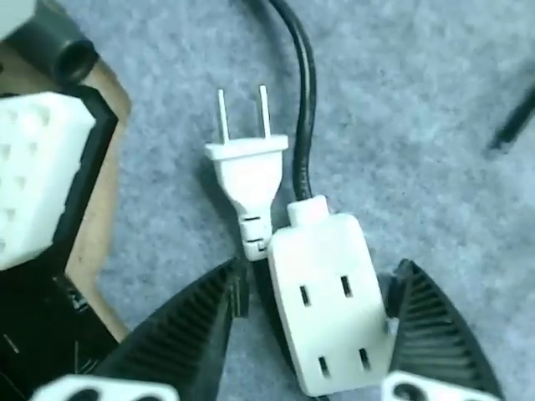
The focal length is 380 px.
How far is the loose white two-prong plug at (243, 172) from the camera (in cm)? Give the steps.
True size ≈ 2.0 cm
Endpoints: (219, 182), (281, 158)
Size in the image = sqrt((281 - 219)^2 + (182 - 158)^2) = 66 px
Depth = focal length * true size / size in the image = 380 * 2.0 / 66 = 11.5 cm
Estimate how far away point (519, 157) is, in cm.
11.0
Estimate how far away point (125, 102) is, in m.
0.123
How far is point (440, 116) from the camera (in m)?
0.112
